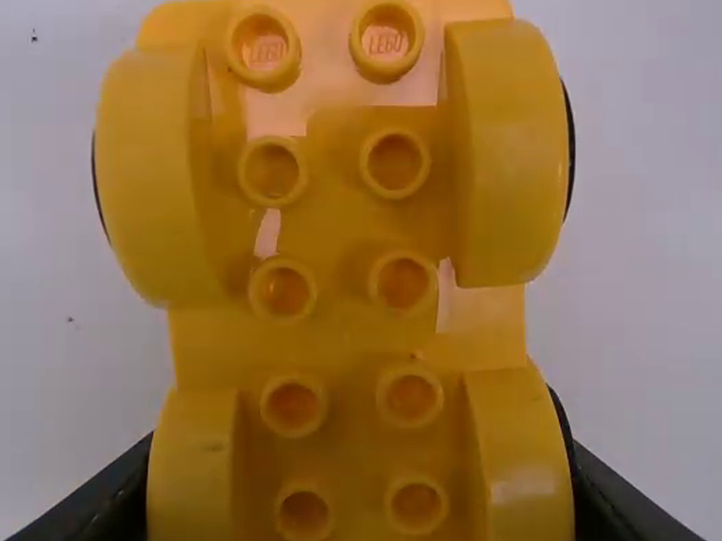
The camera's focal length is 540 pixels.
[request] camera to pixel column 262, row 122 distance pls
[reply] It's 7 cm away.
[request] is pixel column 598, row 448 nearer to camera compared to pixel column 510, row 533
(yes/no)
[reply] No
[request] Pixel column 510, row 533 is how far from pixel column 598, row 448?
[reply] They're about 9 cm apart.
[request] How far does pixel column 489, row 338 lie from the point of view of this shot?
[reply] Somewhere near 8 cm.
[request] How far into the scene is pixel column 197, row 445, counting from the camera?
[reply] About 7 cm.
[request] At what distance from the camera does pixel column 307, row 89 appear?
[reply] Its depth is about 7 cm.
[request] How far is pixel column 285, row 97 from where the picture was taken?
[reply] 7 cm or so.
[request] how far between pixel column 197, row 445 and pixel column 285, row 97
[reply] It's about 5 cm.
